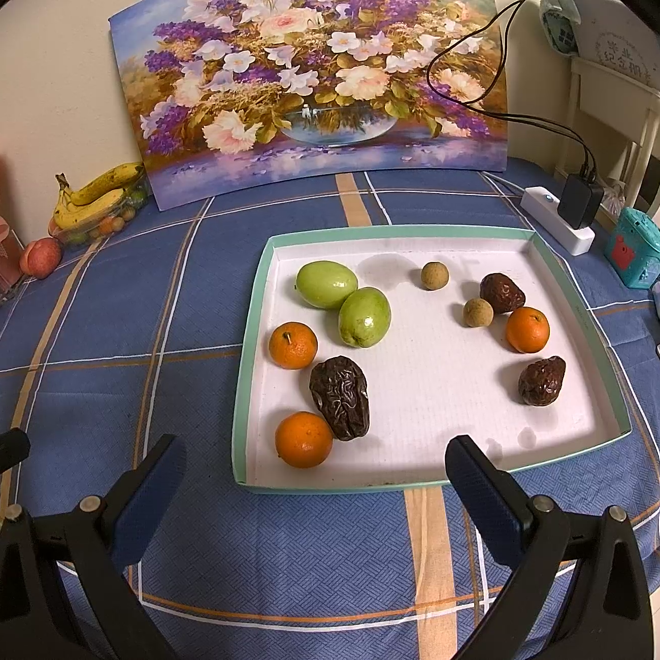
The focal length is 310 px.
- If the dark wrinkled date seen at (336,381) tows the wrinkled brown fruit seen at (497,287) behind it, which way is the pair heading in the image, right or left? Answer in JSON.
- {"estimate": "left"}
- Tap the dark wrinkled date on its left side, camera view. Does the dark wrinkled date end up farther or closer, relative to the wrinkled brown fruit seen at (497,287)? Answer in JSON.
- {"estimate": "closer"}
